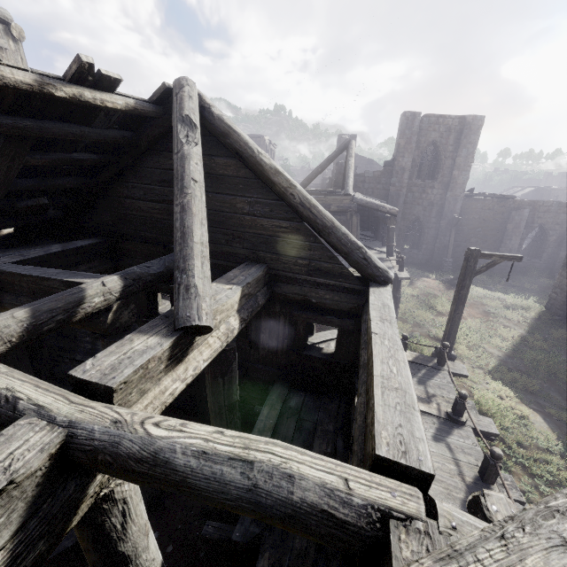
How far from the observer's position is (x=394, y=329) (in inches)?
157

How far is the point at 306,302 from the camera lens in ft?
20.1

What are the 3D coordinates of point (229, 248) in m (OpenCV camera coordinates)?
(-1.19, -0.76, 6.20)

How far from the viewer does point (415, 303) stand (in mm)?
17172

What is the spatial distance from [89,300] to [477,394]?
10772 mm

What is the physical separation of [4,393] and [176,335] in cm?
137

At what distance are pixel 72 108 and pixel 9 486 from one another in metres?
5.02

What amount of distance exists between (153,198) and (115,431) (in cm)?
560

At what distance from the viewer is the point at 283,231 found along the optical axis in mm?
5750

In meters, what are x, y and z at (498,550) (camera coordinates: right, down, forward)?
(0.87, 1.08, 1.14)

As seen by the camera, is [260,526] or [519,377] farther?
[519,377]

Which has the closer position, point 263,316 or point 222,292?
point 222,292

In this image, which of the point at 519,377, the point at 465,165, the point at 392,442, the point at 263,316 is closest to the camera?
the point at 392,442

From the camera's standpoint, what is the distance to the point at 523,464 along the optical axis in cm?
713

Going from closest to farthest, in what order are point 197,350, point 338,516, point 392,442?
point 338,516 < point 392,442 < point 197,350

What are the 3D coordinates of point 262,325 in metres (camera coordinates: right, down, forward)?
(-0.50, 1.02, 6.86)

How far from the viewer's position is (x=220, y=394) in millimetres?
4801

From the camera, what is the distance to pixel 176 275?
3416mm

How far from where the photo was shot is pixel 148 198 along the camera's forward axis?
639 centimetres

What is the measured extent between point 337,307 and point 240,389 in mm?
3925

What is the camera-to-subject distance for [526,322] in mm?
15281

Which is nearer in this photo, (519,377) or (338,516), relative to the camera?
(338,516)

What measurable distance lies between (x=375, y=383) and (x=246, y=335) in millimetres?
4778
